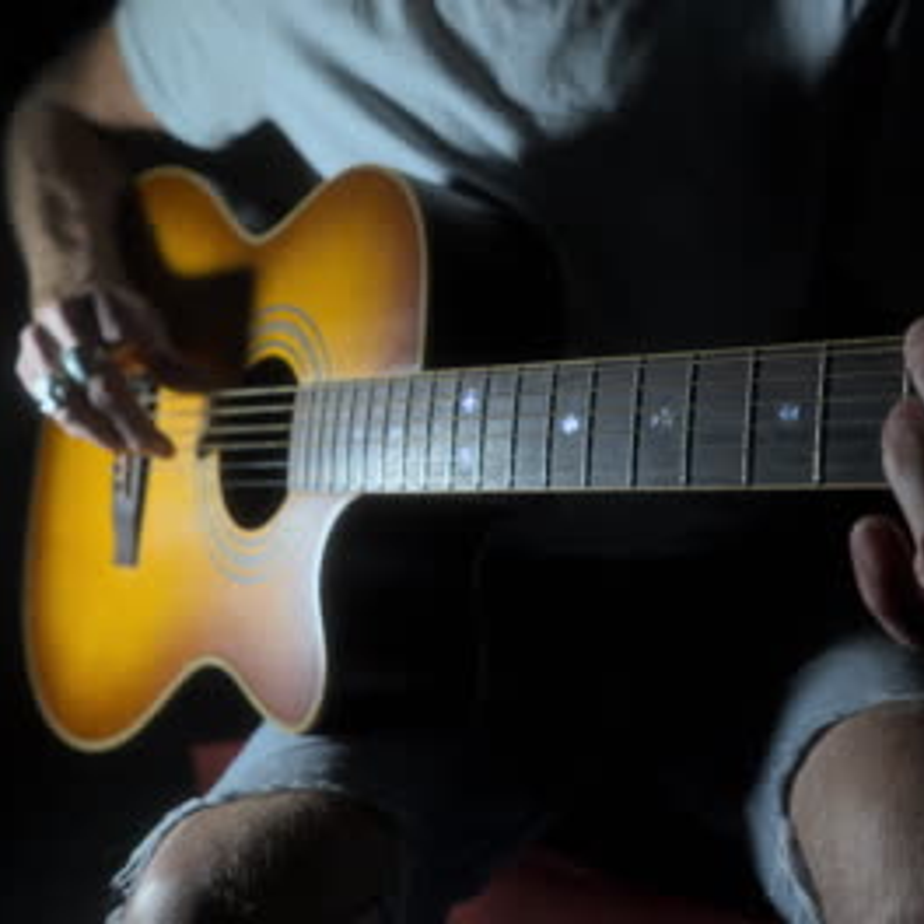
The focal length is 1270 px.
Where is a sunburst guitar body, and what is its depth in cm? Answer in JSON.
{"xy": [180, 519], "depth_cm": 89.7}
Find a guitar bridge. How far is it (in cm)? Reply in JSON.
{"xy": [131, 491], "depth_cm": 93.4}
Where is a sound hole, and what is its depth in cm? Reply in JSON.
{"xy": [253, 442], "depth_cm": 84.3}
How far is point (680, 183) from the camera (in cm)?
81.1
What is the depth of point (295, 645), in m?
0.777
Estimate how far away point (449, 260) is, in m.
0.770
